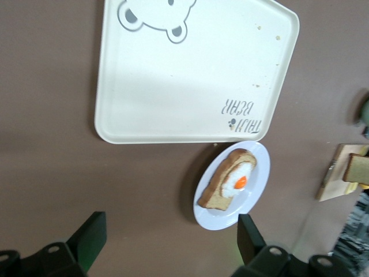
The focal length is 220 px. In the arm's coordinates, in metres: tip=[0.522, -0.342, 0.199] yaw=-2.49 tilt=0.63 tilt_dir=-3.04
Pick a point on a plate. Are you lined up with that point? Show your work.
Plate: pixel (259, 173)
Going straight down, the gripper lands at: (105, 141)
Gap right in the image ≈ 0.326 m
Gap up in the image ≈ -0.158 m
Image right, in the arm's axes = (cos(yaw), sin(yaw)) = (cos(-2.49), sin(-2.49)) = (-0.795, -0.606)
Image up, in the arm's axes = (-sin(yaw), cos(yaw)) = (0.606, -0.795)
Move = gap right × image right + gap up × image up = 0.326 × (-0.795, -0.606) + (-0.158) × (0.606, -0.795) = (-0.355, -0.072) m
New position = tip + move = (0.522, -0.342) + (-0.355, -0.072) = (0.167, -0.414) m
Length of the move = √((-0.355)² + (-0.072)²) = 0.362 m
Lined up (within 0.02 m)? 0.362 ≥ 0.02, so no
